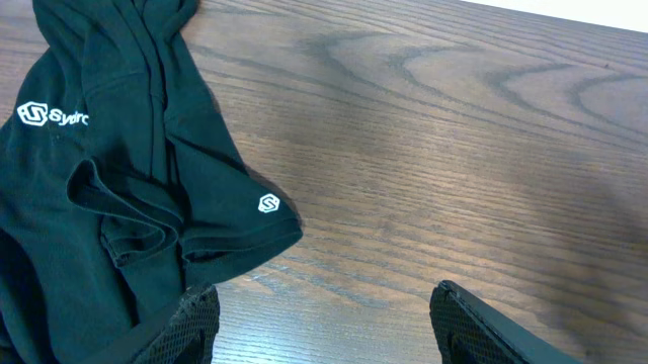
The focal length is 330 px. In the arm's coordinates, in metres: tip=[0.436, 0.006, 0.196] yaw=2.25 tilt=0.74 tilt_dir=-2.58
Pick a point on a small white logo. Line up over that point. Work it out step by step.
Small white logo: pixel (32, 110)
Spot straight below the gripper: (300, 284)
Gap right in the picture ~ -0.245 m
Gap up in the picture ~ 0.146 m
Picture right, in the arm's axes = (cos(yaw), sin(yaw)) = (cos(2.25), sin(2.25)) = (-0.628, 0.778)
Picture up, in the arm's axes = (-sin(yaw), cos(yaw)) = (-0.778, -0.628)
Move = gap right * picture right + gap up * picture up = -0.245 * (-0.628, 0.778) + 0.146 * (-0.778, -0.628) = (0.040, -0.282) m
Target = tip + move = (0.436, 0.006) + (0.040, -0.282) = (0.476, -0.276) m
Length of the move = sqrt(0.040**2 + (-0.282)**2) = 0.285 m
Lined up to begin with (within 0.02 m)? 0.285 >= 0.02, so no
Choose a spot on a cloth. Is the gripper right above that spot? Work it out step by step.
Cloth: pixel (140, 217)
Spot straight below the gripper: (300, 284)
Gap right in the picture ~ -0.127 m
Gap up in the picture ~ 0.048 m
Picture right, in the arm's axes = (cos(yaw), sin(yaw)) = (cos(2.25), sin(2.25)) = (-0.628, 0.778)
Picture up, in the arm's axes = (-sin(yaw), cos(yaw)) = (-0.778, -0.628)
Move = gap right * picture right + gap up * picture up = -0.127 * (-0.628, 0.778) + 0.048 * (-0.778, -0.628) = (0.042, -0.129) m
Target = tip + move = (0.436, 0.006) + (0.042, -0.129) = (0.478, -0.123) m
Length of the move = sqrt(0.042**2 + (-0.129)**2) = 0.136 m
Lined up (within 0.02 m)? 0.136 >= 0.02, so no
